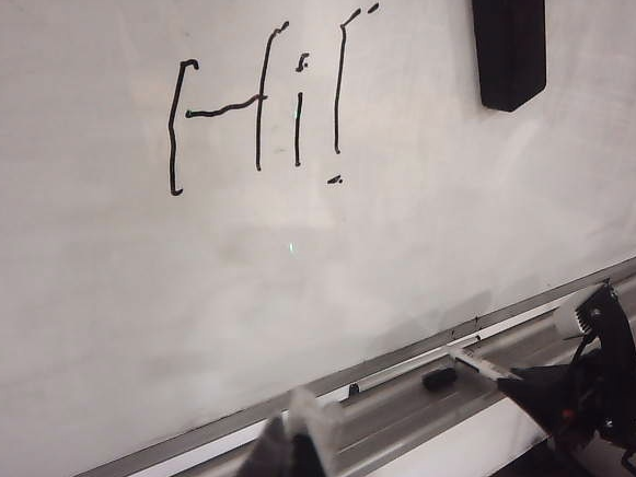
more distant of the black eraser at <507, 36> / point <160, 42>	the black eraser at <507, 36>
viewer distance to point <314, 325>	40.6 cm
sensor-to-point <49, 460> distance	31.7 cm
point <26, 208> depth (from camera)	25.2 cm
